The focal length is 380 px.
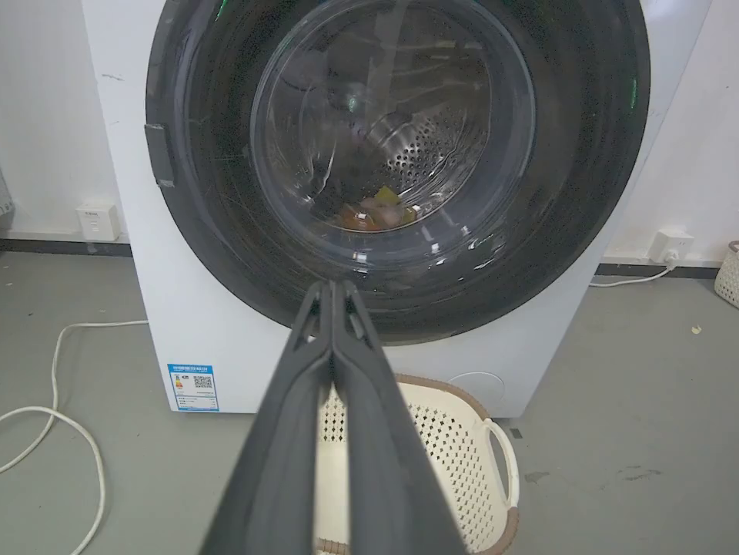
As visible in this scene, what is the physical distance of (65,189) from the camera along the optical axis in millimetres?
936

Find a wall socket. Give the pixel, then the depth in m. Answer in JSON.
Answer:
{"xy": [667, 244], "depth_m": 1.168}

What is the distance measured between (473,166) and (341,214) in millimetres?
174

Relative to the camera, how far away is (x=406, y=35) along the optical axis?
37.8cm

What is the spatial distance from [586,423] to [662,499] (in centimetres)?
15.6

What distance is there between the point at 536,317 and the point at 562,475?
297 millimetres

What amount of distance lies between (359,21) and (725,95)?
3.680 feet

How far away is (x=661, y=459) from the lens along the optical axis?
69.5 centimetres

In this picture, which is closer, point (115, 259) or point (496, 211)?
point (496, 211)

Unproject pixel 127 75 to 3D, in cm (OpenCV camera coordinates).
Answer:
(-24.0, -20.2, 34.5)

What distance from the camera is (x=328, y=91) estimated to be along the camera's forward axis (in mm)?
408

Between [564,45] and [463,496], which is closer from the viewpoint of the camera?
[564,45]

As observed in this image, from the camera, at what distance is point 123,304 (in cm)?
87.5

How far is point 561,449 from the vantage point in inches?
27.21

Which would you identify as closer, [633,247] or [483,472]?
[483,472]

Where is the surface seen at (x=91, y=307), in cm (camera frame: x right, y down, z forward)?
(-67.7, 7.4, 85.9)

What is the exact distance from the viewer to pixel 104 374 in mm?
697

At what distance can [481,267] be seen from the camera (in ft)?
1.53
